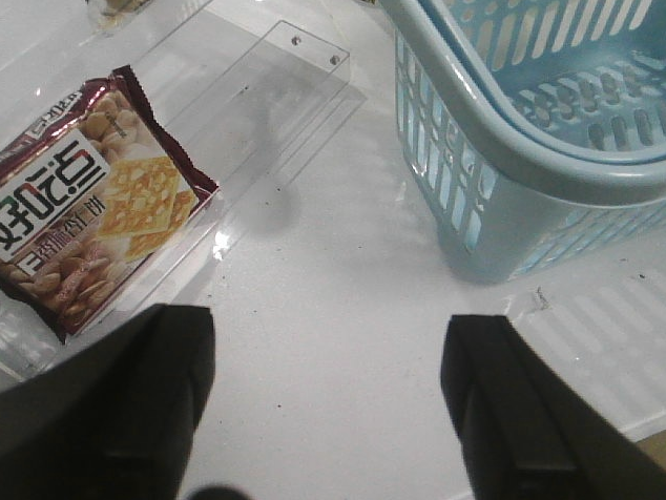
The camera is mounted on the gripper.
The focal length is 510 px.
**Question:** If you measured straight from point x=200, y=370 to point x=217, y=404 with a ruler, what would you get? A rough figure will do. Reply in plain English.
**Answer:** The real-world distance between point x=200, y=370 and point x=217, y=404 is approximately 260 mm.

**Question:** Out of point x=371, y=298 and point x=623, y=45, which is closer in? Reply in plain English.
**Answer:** Looking at point x=371, y=298 and point x=623, y=45, the camera sits closer to point x=371, y=298.

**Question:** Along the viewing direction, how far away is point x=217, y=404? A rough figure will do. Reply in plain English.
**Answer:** In camera coordinates, point x=217, y=404 has a depth of 346 mm.

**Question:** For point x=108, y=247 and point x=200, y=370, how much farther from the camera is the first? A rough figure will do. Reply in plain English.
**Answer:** Point x=108, y=247 is more remote from the camera than point x=200, y=370 by 237 mm.

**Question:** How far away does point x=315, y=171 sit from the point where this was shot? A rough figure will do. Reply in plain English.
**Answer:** The range from the camera to point x=315, y=171 is 429 mm.

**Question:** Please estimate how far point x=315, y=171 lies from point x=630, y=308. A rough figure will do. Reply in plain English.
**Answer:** A straight line from point x=315, y=171 to point x=630, y=308 would be 255 mm long.

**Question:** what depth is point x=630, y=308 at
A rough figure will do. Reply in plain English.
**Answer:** The scene depth at point x=630, y=308 is 365 mm.

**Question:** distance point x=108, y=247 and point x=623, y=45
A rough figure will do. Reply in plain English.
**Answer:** Measured in 3D, the distance from point x=108, y=247 to point x=623, y=45 is 462 mm.

